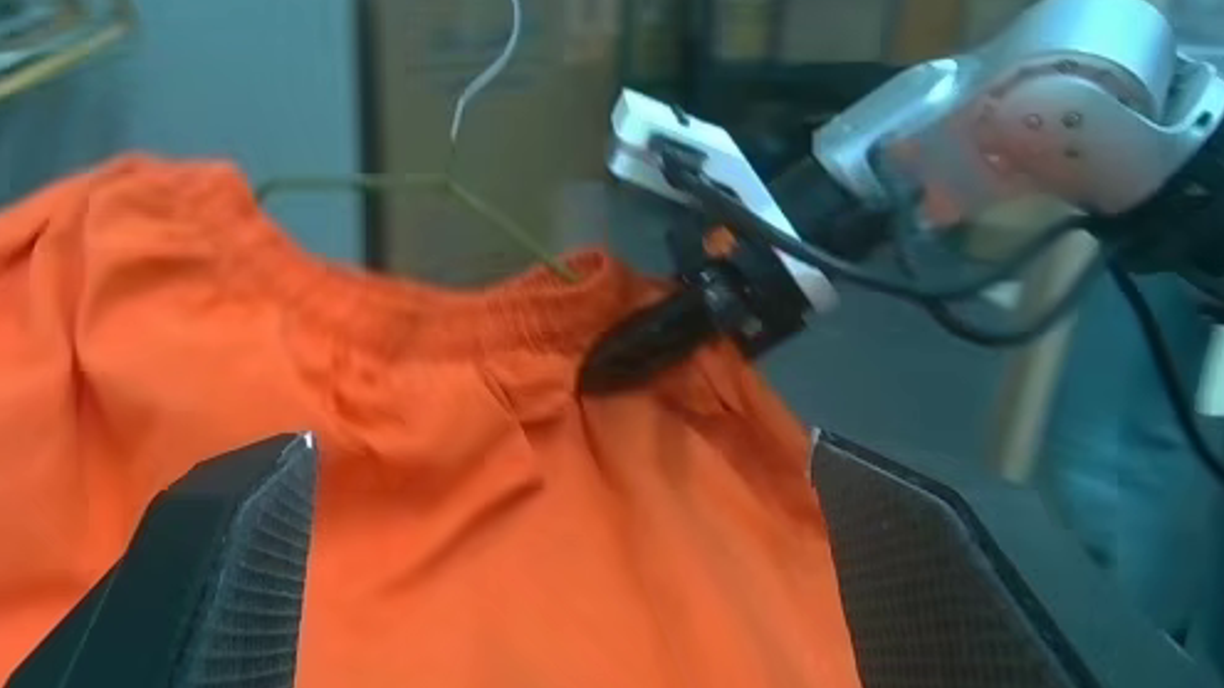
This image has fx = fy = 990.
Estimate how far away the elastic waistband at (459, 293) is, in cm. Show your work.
Actual size ≈ 16.7 cm
Edge pixels: (202, 234), (607, 328)
Size in the image = √((607 − 202)² + (328 − 234)²) = 416 px
Distance = focal length × actual size / size in the image = 990 × 16.7 / 416 = 39.7 cm
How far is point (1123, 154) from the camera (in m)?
0.325
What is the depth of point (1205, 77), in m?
0.320
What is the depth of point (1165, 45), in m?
0.320
